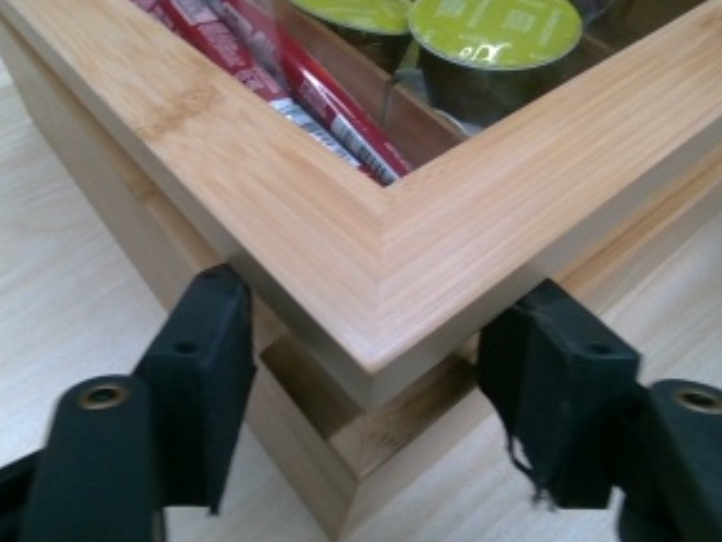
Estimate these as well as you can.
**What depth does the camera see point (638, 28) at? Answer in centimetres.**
roughly 23.5 centimetres

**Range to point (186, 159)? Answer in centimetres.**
roughly 9.0 centimetres

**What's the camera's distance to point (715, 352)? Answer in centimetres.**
roughly 20.6 centimetres

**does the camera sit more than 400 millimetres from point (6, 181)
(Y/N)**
N

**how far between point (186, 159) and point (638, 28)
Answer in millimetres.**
roughly 220 millimetres

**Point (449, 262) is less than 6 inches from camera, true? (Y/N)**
Y

